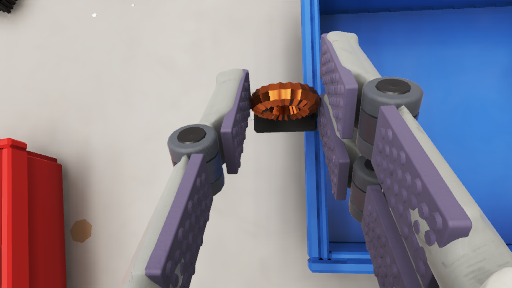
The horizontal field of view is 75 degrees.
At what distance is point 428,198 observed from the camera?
57mm

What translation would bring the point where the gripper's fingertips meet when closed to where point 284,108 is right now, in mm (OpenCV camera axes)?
(2, -2, 22)

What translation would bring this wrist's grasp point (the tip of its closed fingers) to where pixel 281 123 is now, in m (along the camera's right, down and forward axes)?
(0.001, 0.005, 0.029)

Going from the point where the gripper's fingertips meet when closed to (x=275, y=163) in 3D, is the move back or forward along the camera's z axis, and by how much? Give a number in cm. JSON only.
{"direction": "forward", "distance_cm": 12.2}

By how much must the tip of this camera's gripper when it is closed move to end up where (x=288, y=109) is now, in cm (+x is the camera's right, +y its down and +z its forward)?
(0.3, -0.1, 2.2)

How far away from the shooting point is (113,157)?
26.4cm

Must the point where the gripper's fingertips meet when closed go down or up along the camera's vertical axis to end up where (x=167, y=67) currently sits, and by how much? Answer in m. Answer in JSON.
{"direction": "up", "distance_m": 0.049}

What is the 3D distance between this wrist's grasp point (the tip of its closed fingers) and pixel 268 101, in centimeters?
0.8

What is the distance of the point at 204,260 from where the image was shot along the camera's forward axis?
240 mm

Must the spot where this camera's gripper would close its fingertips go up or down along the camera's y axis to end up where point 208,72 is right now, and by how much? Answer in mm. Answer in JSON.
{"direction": "up", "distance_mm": 44}

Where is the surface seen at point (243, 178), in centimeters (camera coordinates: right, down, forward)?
(-0.9, 2.6, 25.1)

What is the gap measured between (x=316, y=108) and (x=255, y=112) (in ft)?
0.086

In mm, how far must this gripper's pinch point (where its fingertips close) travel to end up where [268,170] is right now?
126

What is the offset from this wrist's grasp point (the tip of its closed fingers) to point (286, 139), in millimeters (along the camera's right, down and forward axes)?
(12, 11, 126)

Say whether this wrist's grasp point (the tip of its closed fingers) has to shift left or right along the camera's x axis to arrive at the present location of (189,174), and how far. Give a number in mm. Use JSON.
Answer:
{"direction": "left", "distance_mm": 28}

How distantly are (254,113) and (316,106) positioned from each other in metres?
0.028

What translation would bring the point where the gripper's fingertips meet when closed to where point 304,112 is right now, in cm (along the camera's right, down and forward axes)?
(1.0, 0.1, 1.7)

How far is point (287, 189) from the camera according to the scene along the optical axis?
0.807 ft

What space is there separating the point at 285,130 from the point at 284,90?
0.031 m

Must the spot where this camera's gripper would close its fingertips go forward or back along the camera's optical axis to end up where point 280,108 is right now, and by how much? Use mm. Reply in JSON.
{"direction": "forward", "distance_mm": 22}
